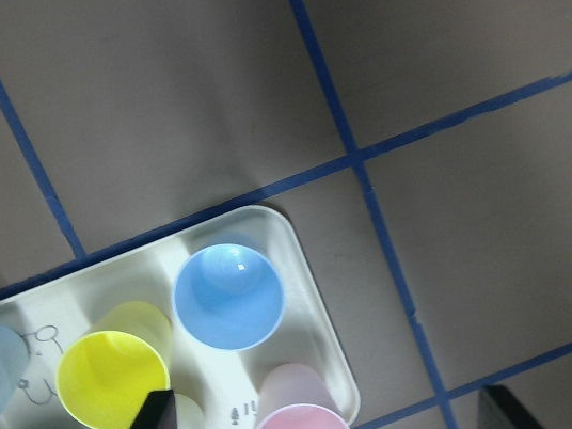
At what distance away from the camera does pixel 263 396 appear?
0.394 metres

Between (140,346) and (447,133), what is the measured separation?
0.312 metres

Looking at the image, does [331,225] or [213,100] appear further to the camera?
[331,225]

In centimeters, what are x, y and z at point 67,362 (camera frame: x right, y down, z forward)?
(-15.1, 10.2, 34.0)

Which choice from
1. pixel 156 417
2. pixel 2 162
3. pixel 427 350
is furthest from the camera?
pixel 427 350

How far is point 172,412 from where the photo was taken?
0.460 ft

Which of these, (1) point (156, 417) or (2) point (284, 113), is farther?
(2) point (284, 113)

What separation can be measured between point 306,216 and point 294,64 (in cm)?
12.2

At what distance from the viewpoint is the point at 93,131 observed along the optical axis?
1.274 feet

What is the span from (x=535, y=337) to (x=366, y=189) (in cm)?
21.3

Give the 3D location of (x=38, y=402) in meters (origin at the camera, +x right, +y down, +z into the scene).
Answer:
(-0.212, 0.162, 0.422)

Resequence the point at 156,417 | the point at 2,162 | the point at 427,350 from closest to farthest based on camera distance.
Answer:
the point at 156,417
the point at 2,162
the point at 427,350

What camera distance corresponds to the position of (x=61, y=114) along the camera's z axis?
0.384m

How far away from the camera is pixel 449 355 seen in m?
0.449

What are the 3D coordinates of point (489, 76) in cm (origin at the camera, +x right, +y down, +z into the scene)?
(16.6, -11.3, 40.6)

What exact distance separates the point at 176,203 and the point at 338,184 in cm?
13.4

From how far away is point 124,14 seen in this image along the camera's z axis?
1.231 feet

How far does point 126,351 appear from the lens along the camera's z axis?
408 mm

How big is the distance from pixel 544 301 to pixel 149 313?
0.346 m

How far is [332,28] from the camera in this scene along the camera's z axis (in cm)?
38.9

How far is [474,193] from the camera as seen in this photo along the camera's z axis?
423 mm

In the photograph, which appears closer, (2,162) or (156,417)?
(156,417)

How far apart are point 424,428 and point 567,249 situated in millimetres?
209
